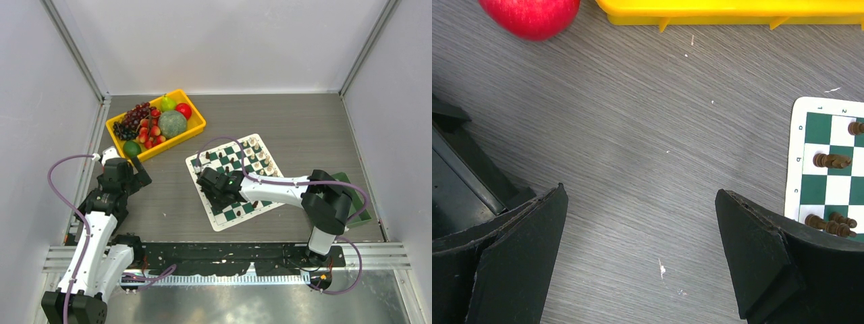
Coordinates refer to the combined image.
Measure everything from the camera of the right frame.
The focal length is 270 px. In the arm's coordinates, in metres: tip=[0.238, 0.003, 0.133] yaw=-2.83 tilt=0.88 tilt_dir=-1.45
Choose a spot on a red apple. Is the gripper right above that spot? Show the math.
Red apple: pixel (529, 14)
Where the gripper would land: (617, 178)
Offset right in the image ≈ -0.070 m
Offset up in the image ≈ 0.123 m
Image right, in the arm's axes = (cos(yaw), sin(yaw)) = (cos(-2.83), sin(-2.83)) = (-0.952, -0.307)
Image up, in the arm's axes = (-sin(yaw), cos(yaw)) = (0.307, -0.952)
Move = offset right × image right + offset up × image up = -0.070 × (-0.952, -0.307) + 0.123 × (0.307, -0.952) = (0.104, -0.096) m
Target = tip + move = (0.238, 0.003) + (0.104, -0.096) = (0.342, -0.093) m
Distance to move = √(0.104² + (-0.096)²) = 0.142 m
Lined up (within 0.02 m)? 0.142 ≥ 0.02, so no
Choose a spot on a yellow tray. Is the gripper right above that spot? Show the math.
Yellow tray: pixel (729, 10)
Where the gripper would land: (617, 178)
Offset right in the image ≈ 0.084 m
Offset up in the image ≈ 0.142 m
Image right, in the arm's axes = (cos(yaw), sin(yaw)) = (cos(-2.83), sin(-2.83)) = (-0.952, -0.307)
Image up, in the arm's axes = (-sin(yaw), cos(yaw)) = (0.307, -0.952)
Move = offset right × image right + offset up × image up = 0.084 × (-0.952, -0.307) + 0.142 × (0.307, -0.952) = (-0.036, -0.161) m
Target = tip + move = (0.238, 0.003) + (-0.036, -0.161) = (0.202, -0.158) m
Distance to move = √((-0.036)² + (-0.161)²) = 0.165 m
Lined up (within 0.02 m)? 0.165 ≥ 0.02, so no
